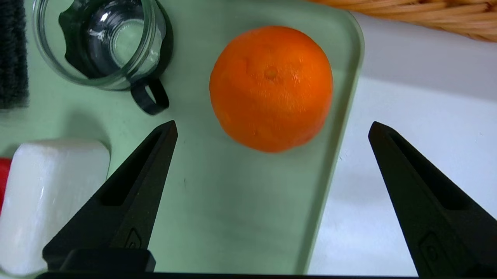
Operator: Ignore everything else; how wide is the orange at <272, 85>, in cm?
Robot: 6.8 centimeters
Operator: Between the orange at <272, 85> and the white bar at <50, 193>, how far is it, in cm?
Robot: 15.2 centimeters
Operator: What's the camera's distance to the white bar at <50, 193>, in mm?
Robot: 157 millimeters
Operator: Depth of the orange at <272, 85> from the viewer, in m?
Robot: 0.125 meters
